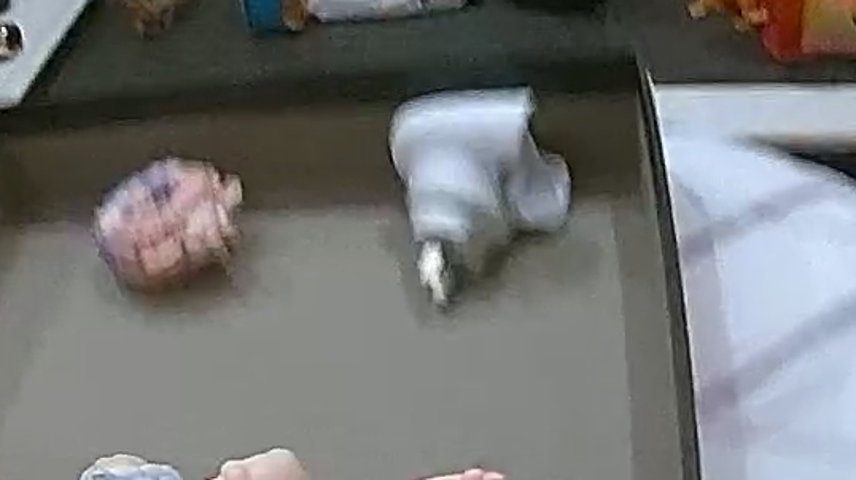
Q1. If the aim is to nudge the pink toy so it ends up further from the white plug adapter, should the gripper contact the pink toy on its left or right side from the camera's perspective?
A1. Right

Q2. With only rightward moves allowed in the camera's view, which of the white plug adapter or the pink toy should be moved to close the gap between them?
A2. The pink toy

